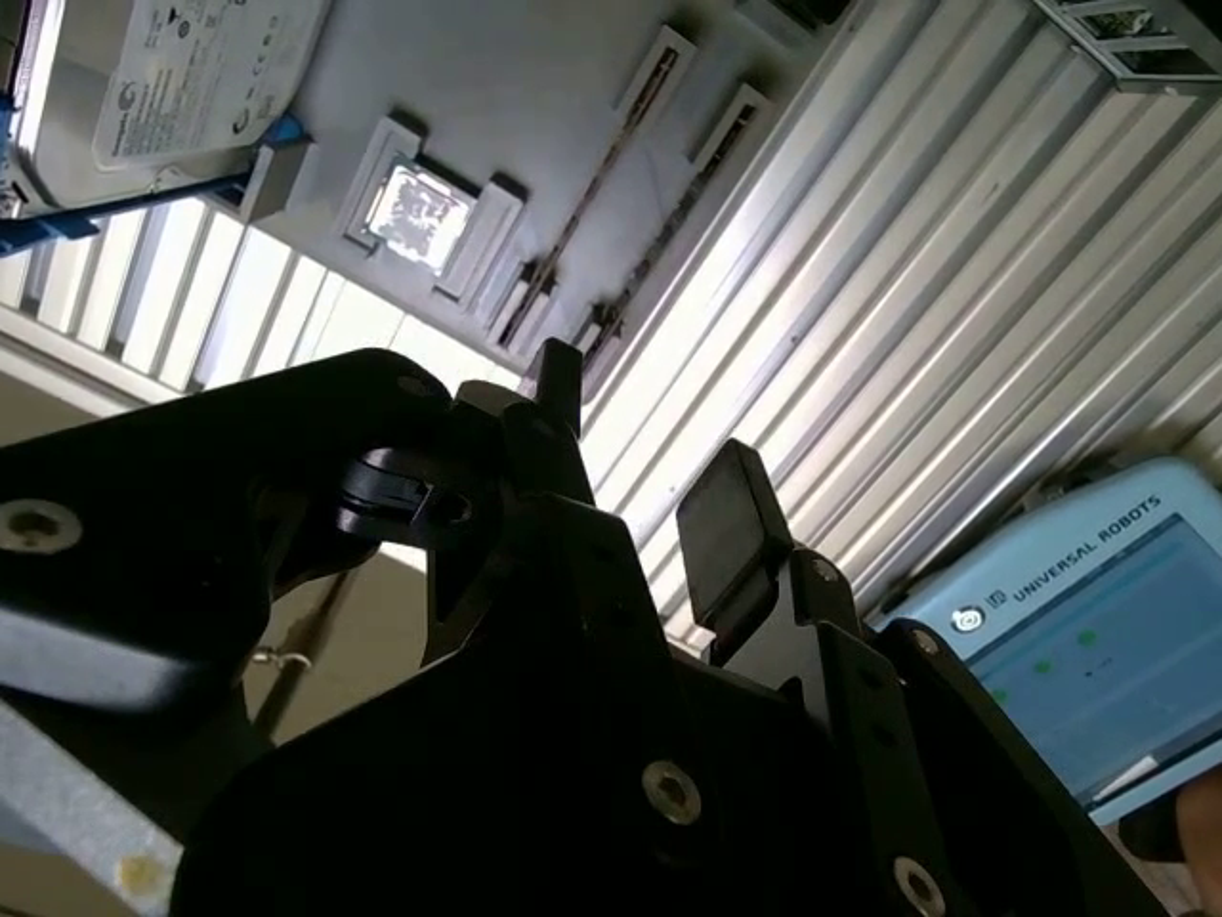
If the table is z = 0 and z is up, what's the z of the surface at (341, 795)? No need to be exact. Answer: Its height is 297mm.
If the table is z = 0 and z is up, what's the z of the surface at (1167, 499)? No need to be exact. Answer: Its height is 37mm.
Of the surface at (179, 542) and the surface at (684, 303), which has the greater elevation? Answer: The surface at (179, 542) is higher.
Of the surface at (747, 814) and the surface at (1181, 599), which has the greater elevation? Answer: It's the surface at (747, 814).
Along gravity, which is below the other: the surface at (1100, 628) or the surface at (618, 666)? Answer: The surface at (1100, 628) is lower.
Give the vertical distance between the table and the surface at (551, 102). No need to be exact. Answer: It's 0mm up.
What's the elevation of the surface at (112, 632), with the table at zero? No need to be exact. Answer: It's 290mm up.
